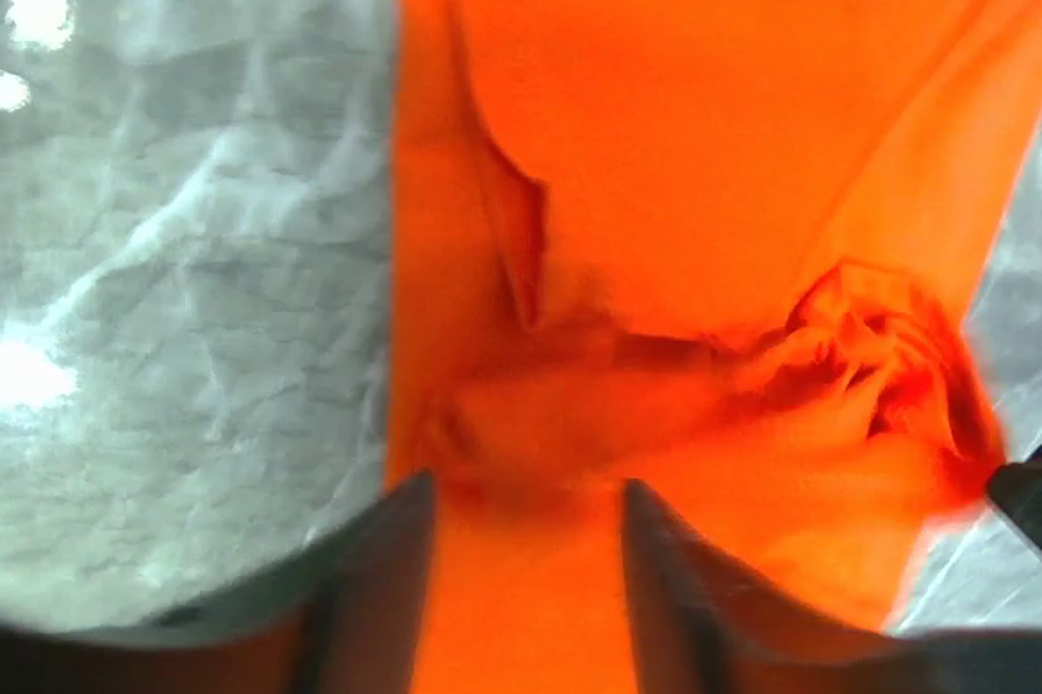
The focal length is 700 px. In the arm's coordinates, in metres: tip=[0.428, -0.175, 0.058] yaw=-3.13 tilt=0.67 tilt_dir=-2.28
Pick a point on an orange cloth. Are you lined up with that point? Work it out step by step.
Orange cloth: at (702, 207)
Where the gripper would land, going straight down: (475, 437)
Gap right in the picture ≈ 0.061 m
Gap up in the picture ≈ 0.053 m
Picture right, in the arm's axes = (cos(yaw), sin(yaw)) = (cos(-3.13), sin(-3.13)) = (-1.000, -0.012)
Picture up, in the arm's axes = (-sin(yaw), cos(yaw)) = (0.012, -1.000)
Move = gap right · picture right + gap up · picture up = 0.061 · (-1.000, -0.012) + 0.053 · (0.012, -1.000) = (-0.060, -0.054) m
New position = tip + move = (0.428, -0.175) + (-0.060, -0.054) = (0.368, -0.229) m
Length of the move = √((-0.060)² + (-0.054)²) = 0.081 m
Lined up (within 0.02 m)? 0.081 ≥ 0.02, so no
